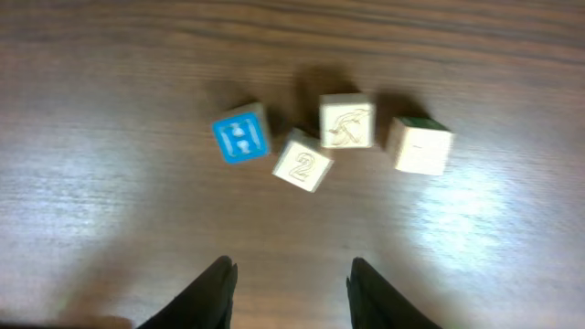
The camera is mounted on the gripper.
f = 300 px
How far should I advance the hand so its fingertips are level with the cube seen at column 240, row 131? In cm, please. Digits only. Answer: 10.9
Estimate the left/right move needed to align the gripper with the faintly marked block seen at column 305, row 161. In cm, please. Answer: right: 1.0
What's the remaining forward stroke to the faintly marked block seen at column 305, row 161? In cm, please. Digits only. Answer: 12.0
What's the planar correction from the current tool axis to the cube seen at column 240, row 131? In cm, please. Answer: left: 3.2, then up: 1.1
